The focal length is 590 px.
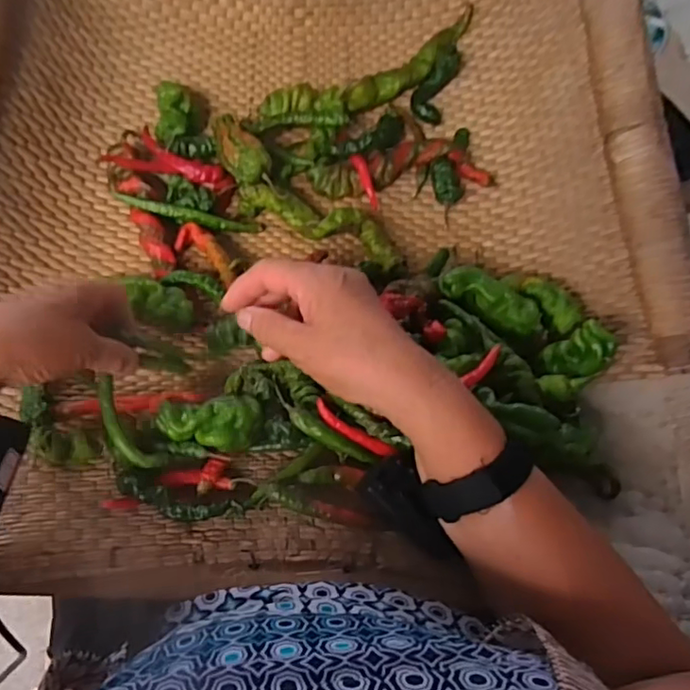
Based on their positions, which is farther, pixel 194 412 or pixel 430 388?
pixel 194 412

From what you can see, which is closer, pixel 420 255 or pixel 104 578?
pixel 104 578

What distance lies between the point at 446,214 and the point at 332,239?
11.2 centimetres

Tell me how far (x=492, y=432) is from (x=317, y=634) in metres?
0.145

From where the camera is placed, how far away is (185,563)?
0.352m

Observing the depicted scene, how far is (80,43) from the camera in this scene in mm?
570

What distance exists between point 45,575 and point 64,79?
0.450 meters

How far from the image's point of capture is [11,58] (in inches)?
19.70

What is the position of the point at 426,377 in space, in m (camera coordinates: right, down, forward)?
(0.042, 0.021, 0.332)

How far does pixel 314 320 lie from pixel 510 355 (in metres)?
0.163

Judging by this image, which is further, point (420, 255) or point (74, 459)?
point (420, 255)

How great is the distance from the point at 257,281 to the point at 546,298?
25.4 cm

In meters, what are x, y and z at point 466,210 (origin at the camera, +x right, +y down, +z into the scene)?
(0.109, -0.120, 0.600)

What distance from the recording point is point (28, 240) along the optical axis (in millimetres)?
483

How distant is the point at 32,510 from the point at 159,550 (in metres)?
0.093

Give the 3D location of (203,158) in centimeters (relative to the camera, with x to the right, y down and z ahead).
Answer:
(-13.5, -16.7, 55.7)

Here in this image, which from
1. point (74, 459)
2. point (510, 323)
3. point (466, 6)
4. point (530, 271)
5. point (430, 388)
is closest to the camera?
point (430, 388)

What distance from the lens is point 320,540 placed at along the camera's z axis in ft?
1.266

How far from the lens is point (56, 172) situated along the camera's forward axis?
1.709 ft

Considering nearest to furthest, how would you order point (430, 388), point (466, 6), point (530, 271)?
point (430, 388), point (530, 271), point (466, 6)

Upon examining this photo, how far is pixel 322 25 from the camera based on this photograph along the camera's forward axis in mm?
642

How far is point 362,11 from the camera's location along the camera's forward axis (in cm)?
64.2

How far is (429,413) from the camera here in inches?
12.78
